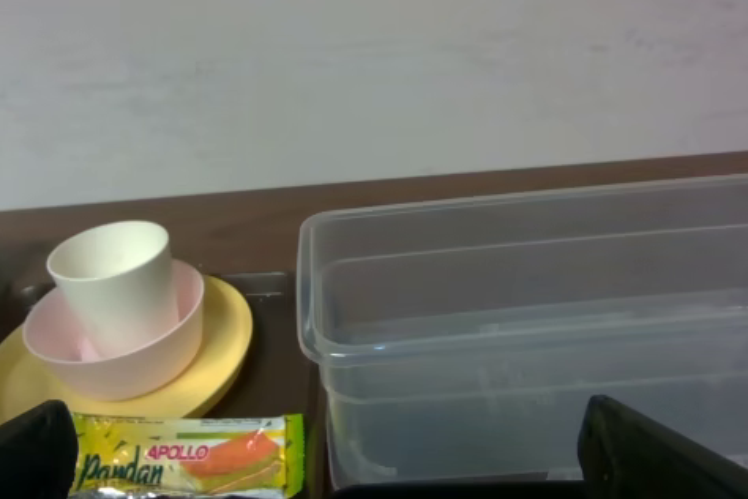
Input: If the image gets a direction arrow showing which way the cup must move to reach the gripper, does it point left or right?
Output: right
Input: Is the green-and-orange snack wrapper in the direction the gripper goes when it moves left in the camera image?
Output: yes
